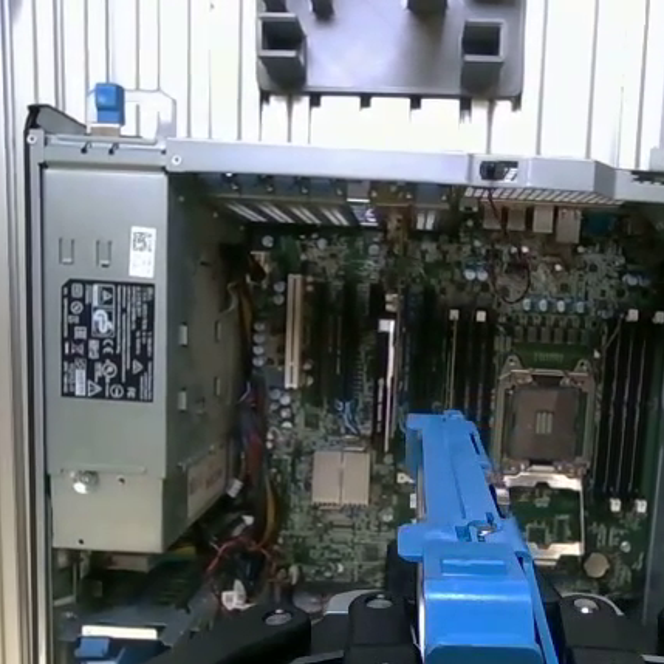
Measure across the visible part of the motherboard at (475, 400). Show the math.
True span ≈ 31.7 cm
Opposite edges: (245, 393), (655, 406)
Span in pixels = √((655 - 245)² + (406 - 393)²) = 410 px
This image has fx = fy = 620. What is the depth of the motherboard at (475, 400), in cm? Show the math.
Distance from the camera = focal length · true span / span in pixels = 620 · 31.7 / 410 = 47.9 cm
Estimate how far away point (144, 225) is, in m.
0.32
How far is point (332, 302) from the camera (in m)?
0.47
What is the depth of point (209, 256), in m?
0.39
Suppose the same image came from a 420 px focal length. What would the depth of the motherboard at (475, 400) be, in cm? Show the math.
Distance from the camera = focal length · true span / span in pixels = 420 · 31.7 / 410 = 32.5 cm
